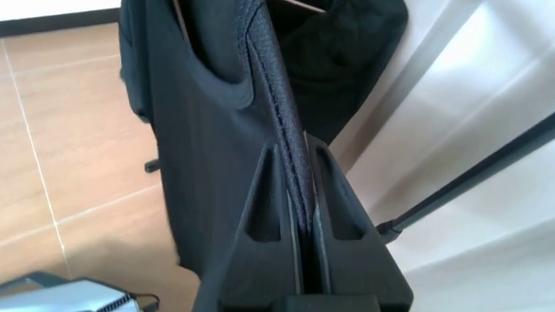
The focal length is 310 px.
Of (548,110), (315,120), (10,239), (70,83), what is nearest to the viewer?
(548,110)

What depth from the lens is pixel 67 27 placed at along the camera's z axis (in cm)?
162.0

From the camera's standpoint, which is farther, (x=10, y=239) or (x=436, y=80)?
(x=10, y=239)

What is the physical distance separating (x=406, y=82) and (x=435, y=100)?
0.214 ft

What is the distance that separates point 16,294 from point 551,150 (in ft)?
3.985

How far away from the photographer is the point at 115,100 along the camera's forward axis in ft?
4.832

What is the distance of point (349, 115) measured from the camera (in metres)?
0.631

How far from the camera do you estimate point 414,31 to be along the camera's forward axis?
0.575 metres

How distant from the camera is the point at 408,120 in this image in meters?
0.620

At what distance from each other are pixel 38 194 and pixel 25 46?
846 mm

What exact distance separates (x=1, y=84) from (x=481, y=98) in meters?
1.802

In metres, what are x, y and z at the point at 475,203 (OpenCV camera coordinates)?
(0.395, 0.095, 0.615)

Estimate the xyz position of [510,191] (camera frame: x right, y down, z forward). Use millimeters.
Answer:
(416, 63, 549)

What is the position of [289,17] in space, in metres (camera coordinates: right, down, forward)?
(0.020, -0.228, 0.506)

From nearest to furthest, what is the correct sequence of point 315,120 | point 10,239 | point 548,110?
point 548,110, point 315,120, point 10,239

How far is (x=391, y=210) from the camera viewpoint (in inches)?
32.60

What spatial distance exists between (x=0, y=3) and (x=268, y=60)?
194.9 centimetres

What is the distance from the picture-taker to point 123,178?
1279 mm

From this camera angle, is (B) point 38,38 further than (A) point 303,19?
Yes

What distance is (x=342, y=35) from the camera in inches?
20.13

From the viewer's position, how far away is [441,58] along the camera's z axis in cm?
51.0

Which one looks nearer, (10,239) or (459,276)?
(459,276)

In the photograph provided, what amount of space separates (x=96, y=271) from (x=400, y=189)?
1051mm
